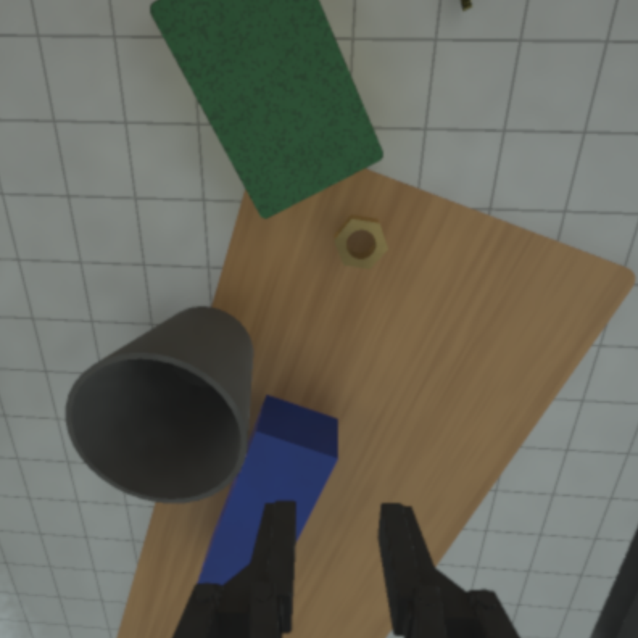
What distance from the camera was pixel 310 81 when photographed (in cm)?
18.4

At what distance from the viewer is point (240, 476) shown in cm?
26.4

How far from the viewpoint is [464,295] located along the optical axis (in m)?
0.251

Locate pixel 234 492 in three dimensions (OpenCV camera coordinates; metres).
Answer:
(-0.055, 0.109, 0.270)

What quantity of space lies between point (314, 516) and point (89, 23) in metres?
0.342

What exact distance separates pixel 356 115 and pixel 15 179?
0.198 meters

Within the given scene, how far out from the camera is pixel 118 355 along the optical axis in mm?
180

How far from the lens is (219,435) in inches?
9.42

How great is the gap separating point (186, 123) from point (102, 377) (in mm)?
139

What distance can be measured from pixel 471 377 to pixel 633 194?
0.134m

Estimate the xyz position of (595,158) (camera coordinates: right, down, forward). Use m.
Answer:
(0.142, -0.083, 0.220)

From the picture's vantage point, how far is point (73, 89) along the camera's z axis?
0.215 m

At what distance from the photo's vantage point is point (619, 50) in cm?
20.0

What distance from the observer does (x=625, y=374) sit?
10.66 inches
